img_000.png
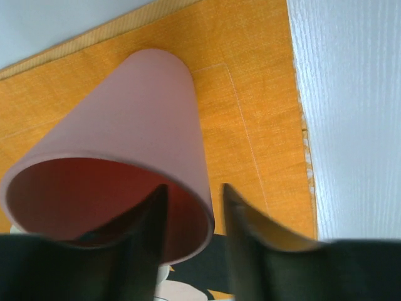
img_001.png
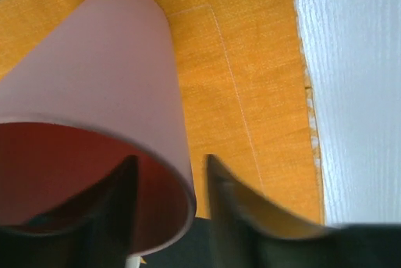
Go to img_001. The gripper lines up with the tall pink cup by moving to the left.
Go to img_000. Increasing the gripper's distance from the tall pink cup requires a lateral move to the right.
